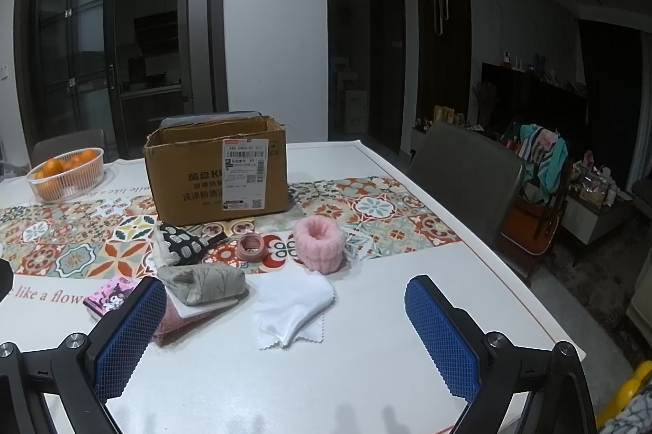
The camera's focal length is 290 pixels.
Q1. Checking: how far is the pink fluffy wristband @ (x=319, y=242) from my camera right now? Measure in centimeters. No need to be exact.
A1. 36

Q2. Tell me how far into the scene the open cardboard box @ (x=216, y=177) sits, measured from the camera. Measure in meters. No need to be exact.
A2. 0.46

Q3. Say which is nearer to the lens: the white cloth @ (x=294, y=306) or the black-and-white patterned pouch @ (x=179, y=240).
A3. white cloth

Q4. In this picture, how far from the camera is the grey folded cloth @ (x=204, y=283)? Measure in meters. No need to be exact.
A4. 0.30

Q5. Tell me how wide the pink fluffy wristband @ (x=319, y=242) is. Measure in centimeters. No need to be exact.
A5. 6

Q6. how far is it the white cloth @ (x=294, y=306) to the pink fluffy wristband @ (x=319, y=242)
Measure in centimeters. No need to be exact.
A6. 9

